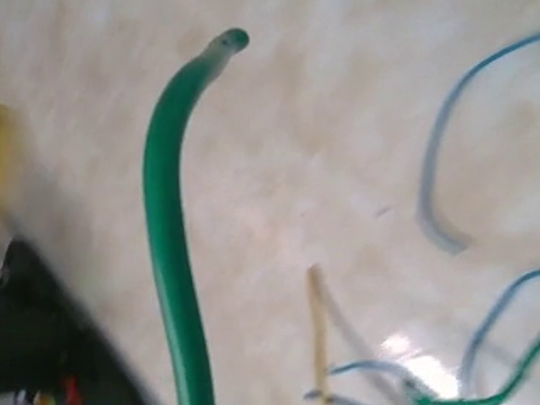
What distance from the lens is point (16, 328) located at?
42.4 centimetres

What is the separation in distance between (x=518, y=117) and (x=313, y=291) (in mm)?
120

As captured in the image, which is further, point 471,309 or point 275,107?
point 275,107

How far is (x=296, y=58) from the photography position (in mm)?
338

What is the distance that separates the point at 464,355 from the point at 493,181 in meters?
0.069

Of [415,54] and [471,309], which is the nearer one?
[471,309]

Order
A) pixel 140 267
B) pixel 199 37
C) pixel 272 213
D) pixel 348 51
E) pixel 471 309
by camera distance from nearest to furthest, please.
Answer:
1. pixel 471 309
2. pixel 348 51
3. pixel 272 213
4. pixel 199 37
5. pixel 140 267

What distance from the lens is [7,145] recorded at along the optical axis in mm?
76

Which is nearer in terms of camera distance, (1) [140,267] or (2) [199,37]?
(2) [199,37]

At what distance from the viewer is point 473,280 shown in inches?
10.54

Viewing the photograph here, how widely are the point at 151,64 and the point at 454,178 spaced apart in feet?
0.720

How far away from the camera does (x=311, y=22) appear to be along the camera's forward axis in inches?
13.12

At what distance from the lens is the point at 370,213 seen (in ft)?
0.992

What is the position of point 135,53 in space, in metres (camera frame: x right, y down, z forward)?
(-0.086, -0.095, 0.431)

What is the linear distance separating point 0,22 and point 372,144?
0.400 metres

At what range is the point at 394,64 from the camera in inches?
11.83

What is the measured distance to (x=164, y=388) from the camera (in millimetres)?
392

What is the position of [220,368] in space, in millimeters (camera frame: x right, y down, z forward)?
(-28, 92, 360)

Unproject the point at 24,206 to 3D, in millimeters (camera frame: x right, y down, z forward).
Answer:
(-198, 3, 525)

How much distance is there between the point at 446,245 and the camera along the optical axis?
0.908 ft

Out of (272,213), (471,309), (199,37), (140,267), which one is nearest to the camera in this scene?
(471,309)

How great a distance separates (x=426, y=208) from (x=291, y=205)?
7.4 cm

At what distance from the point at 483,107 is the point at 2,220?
0.421 m
